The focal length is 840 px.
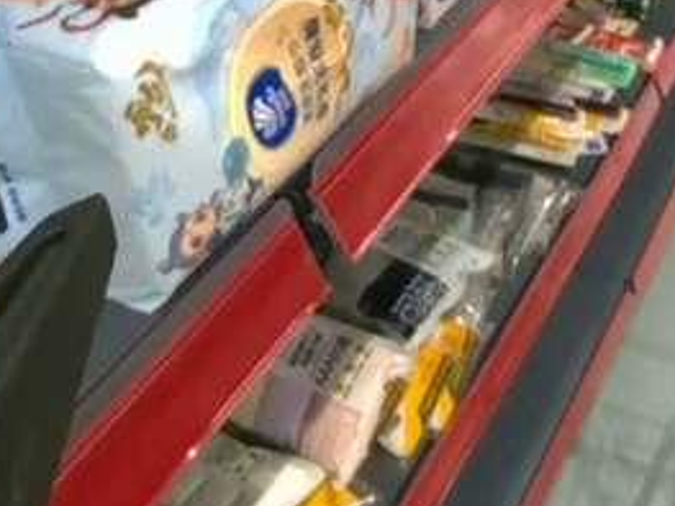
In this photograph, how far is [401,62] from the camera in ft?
1.319

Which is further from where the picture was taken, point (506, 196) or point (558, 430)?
point (558, 430)

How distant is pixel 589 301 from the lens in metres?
1.318

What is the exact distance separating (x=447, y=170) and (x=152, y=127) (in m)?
0.704

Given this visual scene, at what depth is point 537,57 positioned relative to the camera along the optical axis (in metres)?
1.154

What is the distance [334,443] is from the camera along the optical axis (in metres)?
0.696

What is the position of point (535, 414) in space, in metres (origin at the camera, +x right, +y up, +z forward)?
(0.278, -0.229, 1.176)

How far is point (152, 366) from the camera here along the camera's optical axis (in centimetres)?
29.7

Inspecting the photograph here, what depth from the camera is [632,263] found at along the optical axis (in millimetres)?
1378

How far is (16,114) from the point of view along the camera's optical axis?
269 mm

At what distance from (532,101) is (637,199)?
525 mm

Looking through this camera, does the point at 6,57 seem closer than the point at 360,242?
Yes

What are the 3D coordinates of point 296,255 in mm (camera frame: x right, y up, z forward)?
(-17, -2, 347)

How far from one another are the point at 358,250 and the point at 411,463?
0.409 metres

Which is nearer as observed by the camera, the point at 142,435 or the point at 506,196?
the point at 142,435

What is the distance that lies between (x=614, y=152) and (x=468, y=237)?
0.937 feet

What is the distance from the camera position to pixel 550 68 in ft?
3.721

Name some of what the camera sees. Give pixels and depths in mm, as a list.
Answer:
- shelf (404, 142): 404 mm
- patterned packs (198, 65): 272 mm
